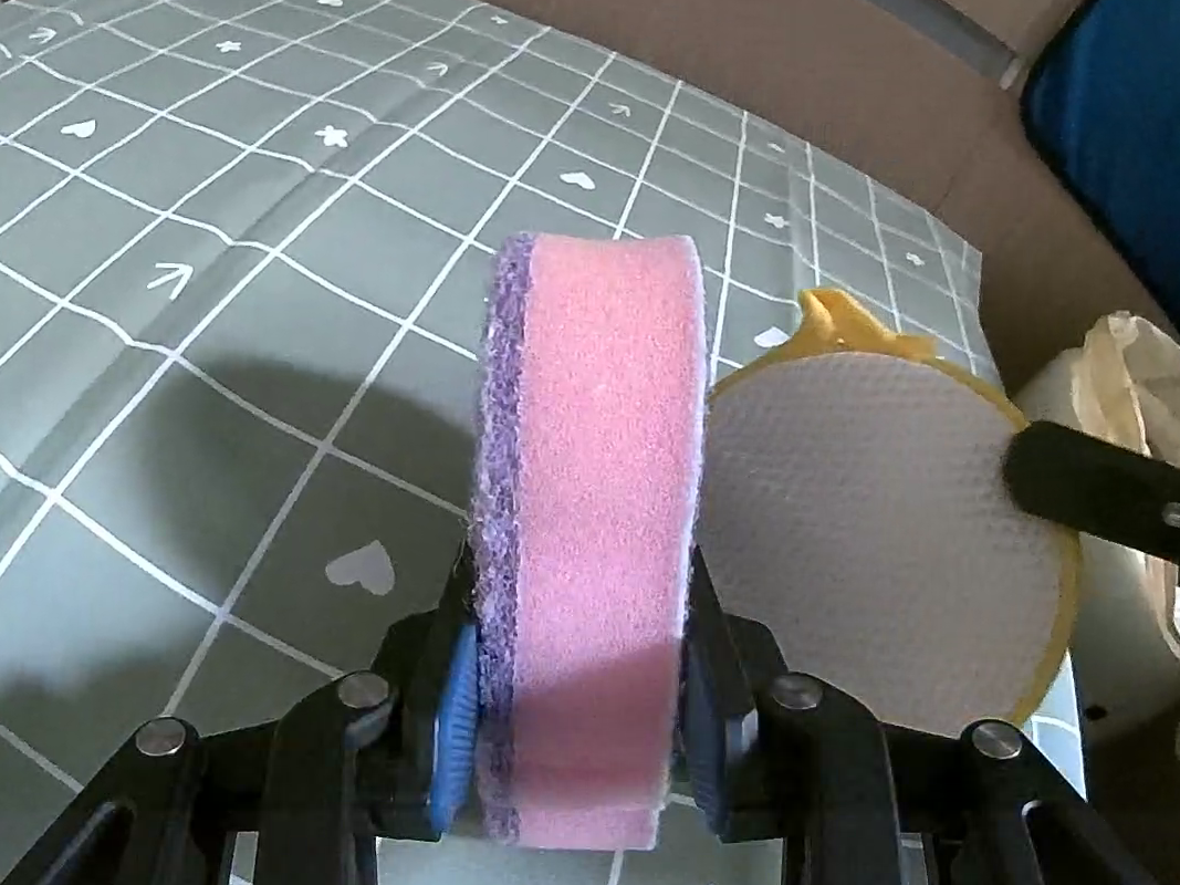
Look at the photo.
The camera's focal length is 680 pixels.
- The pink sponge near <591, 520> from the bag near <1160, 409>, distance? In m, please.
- 0.486 m
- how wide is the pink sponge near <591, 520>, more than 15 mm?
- yes
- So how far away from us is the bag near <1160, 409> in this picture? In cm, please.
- 34.9 cm
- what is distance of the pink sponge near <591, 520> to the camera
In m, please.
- 0.091 m
